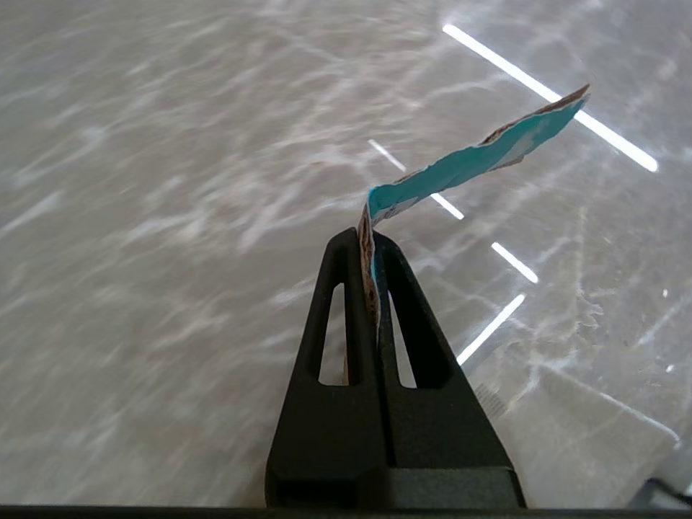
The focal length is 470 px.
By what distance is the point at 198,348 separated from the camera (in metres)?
0.169

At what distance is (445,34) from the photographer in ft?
0.737

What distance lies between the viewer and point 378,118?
0.679ft

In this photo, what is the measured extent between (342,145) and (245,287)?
0.243 ft

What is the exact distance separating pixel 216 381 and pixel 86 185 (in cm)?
11.0

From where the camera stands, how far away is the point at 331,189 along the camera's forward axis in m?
0.193

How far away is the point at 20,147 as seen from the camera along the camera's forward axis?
21.5 centimetres

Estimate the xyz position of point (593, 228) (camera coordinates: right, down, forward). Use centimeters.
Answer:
(9.1, -1.2, 17.9)

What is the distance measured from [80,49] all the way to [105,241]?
0.398ft

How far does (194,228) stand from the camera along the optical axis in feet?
0.623

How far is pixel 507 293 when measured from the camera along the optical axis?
0.171 metres

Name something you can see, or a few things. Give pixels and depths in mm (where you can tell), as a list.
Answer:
- grey marble counter [76, 217]: 196 mm
- narrow teal-blue wrapper strip [472, 158]

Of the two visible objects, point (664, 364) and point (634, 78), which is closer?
point (664, 364)

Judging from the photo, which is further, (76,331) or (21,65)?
(21,65)

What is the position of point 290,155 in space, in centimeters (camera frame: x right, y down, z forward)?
(-2.4, -4.5, 20.2)

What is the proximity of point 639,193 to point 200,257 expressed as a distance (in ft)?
0.559

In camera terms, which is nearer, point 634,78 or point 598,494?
point 598,494

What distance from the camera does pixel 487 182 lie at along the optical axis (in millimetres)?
190
